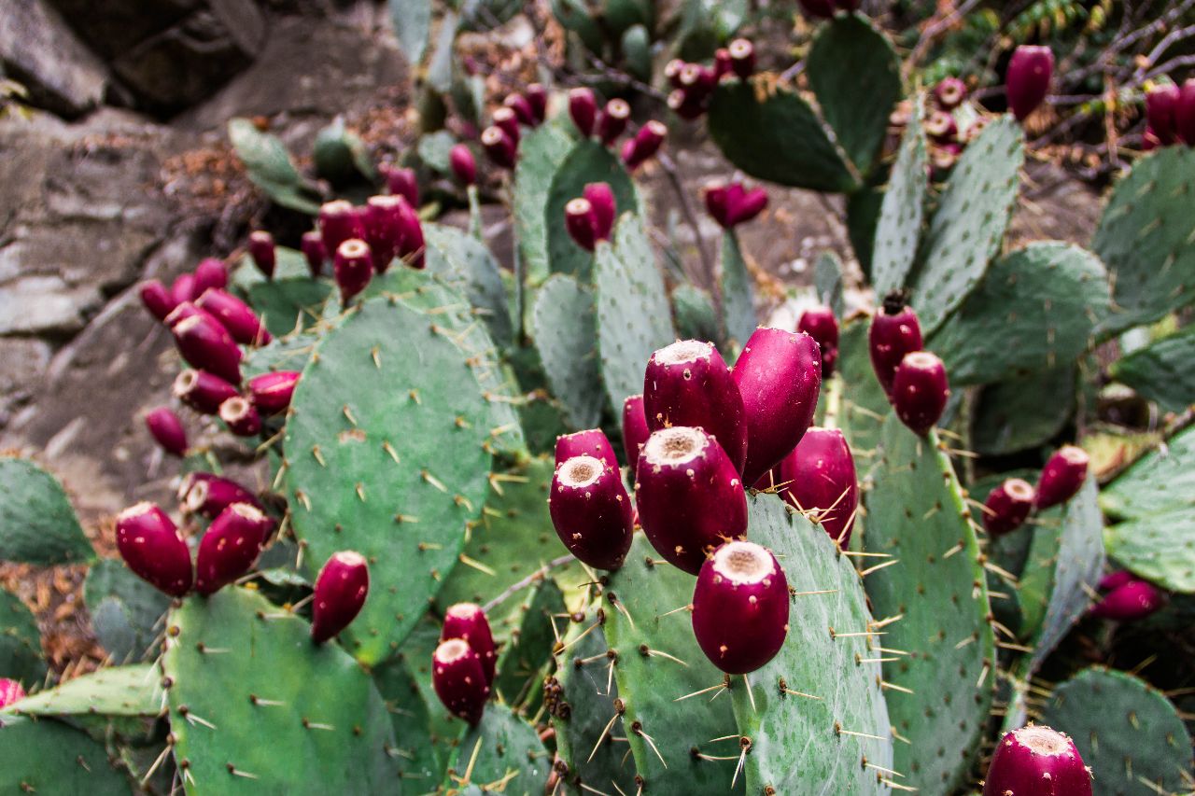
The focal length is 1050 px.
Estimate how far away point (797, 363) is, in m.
0.40
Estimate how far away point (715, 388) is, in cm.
37.2
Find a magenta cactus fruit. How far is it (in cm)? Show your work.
Pixel: (777, 395)
Opposite edges: (753, 483), (786, 331)
Size in pixels = √((786 - 753)² + (483 - 331)²) = 156 px
Physical size ≈ 6.0 cm
Depth = focal length × physical size / size in pixels = 1050 × 6.0 / 156 = 40.4 cm
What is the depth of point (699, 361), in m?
0.37
